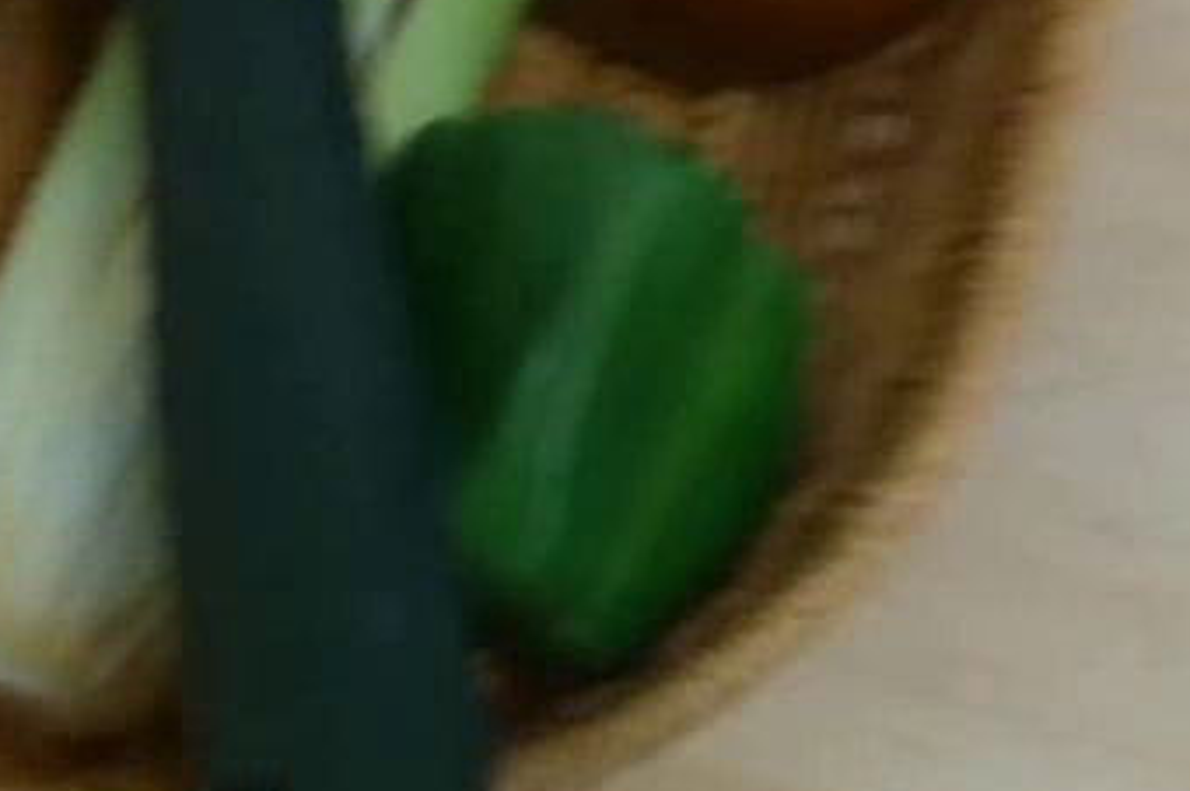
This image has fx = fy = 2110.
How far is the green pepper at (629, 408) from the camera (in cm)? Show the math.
Real span ≈ 8.1 cm
Edges: (572, 109), (671, 625)
Span in the image = √((671 - 572)² + (625 - 109)²) = 525 px
Depth = focal length · real span / span in the image = 2110 · 8.1 / 525 = 32.6 cm
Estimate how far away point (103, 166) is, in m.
0.359
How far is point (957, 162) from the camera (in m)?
0.362
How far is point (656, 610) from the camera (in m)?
0.328
